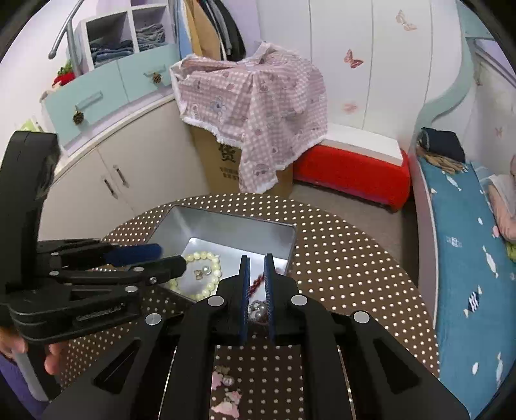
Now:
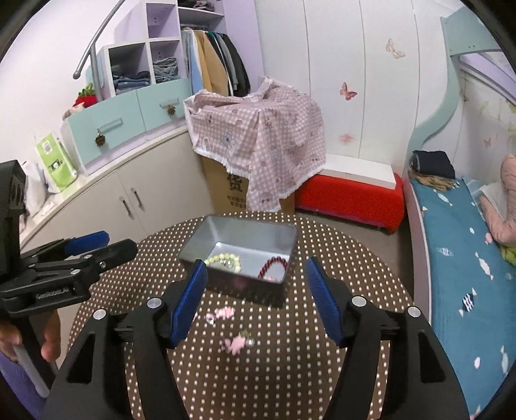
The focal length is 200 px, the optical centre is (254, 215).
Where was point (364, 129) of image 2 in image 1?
[370, 99]
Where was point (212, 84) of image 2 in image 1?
[203, 49]
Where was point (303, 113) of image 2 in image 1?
[304, 79]
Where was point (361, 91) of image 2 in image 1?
[367, 59]
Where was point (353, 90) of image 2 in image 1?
[358, 58]
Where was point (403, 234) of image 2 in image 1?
[408, 214]
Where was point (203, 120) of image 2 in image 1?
[192, 86]
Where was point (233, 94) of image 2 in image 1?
[226, 59]
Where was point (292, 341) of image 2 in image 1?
[282, 379]
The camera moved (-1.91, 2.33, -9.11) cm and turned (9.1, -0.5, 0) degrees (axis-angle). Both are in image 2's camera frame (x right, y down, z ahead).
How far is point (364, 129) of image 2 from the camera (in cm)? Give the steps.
In image 1: (370, 99)
Lens distortion: too large to triangulate
Depth ≈ 118.6 cm
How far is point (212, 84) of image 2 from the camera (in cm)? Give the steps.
In image 1: (203, 49)
Lens distortion: too large to triangulate
Depth ≈ 102.4 cm
